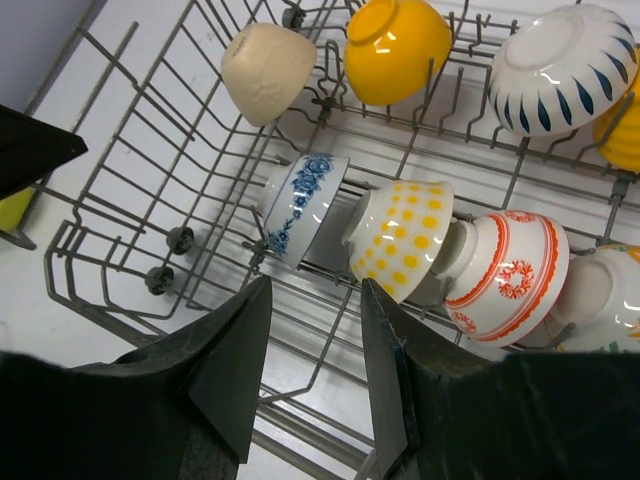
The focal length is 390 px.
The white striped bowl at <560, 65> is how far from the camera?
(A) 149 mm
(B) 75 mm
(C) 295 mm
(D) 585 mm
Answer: (C)
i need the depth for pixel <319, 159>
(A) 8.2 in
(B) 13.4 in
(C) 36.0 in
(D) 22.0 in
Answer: (B)
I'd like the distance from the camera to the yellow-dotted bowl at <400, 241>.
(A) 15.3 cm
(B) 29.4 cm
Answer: (B)
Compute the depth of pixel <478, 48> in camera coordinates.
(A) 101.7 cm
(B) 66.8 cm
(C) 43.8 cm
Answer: (C)
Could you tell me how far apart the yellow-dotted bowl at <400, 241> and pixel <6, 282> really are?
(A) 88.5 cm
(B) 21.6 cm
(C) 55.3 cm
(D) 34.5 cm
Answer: (C)
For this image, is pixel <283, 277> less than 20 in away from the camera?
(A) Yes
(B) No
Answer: (A)
